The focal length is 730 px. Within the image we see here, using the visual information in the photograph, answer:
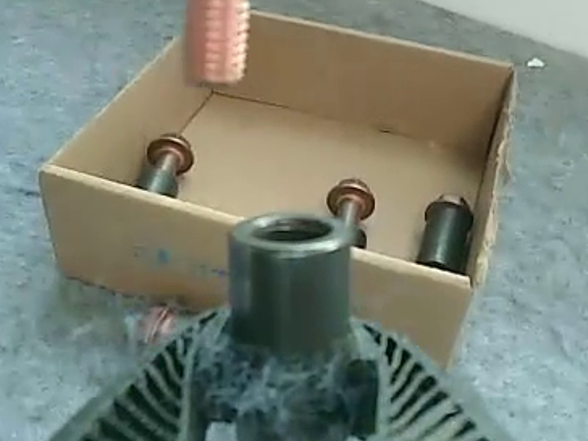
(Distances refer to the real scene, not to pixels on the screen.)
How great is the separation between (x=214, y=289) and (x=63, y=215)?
0.06 meters

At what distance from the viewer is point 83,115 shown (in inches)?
14.88

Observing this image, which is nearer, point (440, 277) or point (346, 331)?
point (346, 331)

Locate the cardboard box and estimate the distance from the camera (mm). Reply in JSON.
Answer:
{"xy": [348, 70], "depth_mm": 359}

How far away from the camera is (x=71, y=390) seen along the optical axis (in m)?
0.25

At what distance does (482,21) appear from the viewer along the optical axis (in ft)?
1.59

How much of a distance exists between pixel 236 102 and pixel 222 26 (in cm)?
28.0

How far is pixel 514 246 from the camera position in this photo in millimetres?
317

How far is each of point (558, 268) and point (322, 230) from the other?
234 mm

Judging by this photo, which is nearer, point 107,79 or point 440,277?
point 440,277

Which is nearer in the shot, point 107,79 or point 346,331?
point 346,331

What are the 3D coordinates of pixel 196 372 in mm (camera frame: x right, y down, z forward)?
(-14, 21, 105)

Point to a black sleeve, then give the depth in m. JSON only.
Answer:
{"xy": [286, 280], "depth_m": 0.095}

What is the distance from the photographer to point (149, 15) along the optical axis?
468 mm

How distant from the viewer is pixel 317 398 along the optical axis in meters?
0.10

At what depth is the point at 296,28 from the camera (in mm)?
353

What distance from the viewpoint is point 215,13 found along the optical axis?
10.9cm

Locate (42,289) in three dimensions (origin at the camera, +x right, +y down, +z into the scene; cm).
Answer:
(-9.6, 2.6, 28.7)

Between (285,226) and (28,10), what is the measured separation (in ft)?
1.37
